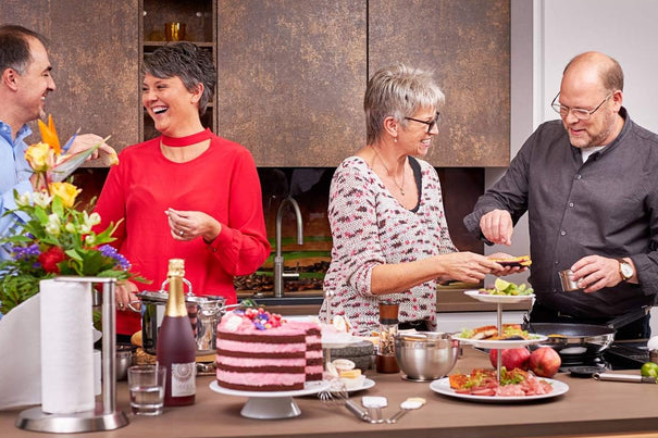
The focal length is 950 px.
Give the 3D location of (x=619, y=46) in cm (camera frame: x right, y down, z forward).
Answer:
(131, -78, 429)

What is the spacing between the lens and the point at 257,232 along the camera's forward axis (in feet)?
9.61

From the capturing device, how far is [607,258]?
9.37ft

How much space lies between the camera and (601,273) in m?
2.66

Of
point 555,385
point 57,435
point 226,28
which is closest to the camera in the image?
point 57,435

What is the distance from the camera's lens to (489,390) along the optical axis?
2040mm

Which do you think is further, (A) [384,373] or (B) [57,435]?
(A) [384,373]

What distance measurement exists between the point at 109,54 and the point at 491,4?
175cm

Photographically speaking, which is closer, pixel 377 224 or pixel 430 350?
pixel 430 350

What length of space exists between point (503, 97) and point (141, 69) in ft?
5.42

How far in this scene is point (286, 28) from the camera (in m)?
4.24

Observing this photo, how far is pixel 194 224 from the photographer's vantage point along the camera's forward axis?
263cm

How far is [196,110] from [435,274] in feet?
3.16

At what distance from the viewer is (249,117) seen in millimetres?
4213

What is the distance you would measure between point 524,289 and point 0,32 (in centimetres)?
169

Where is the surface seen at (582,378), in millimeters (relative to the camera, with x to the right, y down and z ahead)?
(621, 392, 2318)

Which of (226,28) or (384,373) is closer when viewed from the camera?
(384,373)

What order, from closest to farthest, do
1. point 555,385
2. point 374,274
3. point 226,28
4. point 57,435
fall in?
1. point 57,435
2. point 555,385
3. point 374,274
4. point 226,28

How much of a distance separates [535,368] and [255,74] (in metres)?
2.34

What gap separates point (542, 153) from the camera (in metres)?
3.22

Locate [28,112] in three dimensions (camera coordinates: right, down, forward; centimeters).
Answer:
(-88, -31, 279)

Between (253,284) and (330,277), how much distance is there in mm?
1650

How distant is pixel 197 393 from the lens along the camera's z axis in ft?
6.96
